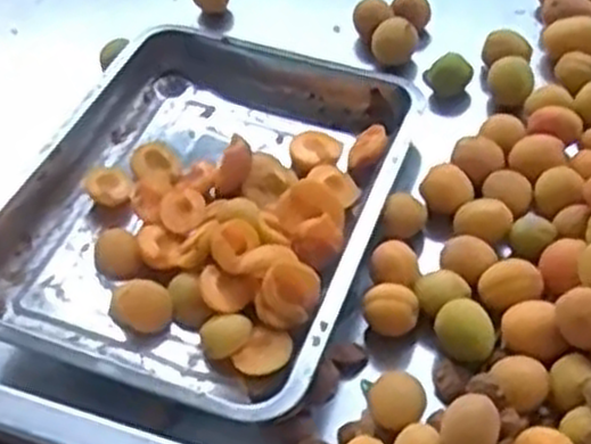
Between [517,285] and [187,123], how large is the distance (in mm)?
314

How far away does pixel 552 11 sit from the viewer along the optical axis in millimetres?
787

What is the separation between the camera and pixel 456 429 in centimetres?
50.5

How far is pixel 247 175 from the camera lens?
0.68 metres

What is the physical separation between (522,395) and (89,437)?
0.26 metres

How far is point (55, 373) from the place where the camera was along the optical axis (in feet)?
1.99

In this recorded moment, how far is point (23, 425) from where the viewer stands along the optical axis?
515 millimetres

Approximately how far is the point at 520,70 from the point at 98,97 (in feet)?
1.16

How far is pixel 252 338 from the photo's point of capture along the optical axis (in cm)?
57.4

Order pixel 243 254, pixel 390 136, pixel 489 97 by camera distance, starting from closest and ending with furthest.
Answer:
pixel 243 254 → pixel 390 136 → pixel 489 97

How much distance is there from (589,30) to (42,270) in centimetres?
49.8

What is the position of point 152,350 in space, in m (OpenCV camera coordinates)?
(-0.098, 0.088, 0.602)

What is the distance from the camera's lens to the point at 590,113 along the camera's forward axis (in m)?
0.71

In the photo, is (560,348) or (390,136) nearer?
(560,348)

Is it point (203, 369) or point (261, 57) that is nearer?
point (203, 369)

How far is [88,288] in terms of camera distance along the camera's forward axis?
2.059ft

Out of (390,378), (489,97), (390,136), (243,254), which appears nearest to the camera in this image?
(390,378)

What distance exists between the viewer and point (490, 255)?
1.983 ft

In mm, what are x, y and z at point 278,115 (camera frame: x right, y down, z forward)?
(-15, -92, 758)

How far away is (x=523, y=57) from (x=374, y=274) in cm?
26.4

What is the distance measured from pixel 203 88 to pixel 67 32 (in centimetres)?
21.2

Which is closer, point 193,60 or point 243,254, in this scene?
point 243,254

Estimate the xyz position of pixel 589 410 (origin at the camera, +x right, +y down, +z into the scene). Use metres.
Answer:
(0.167, 0.107, 0.510)
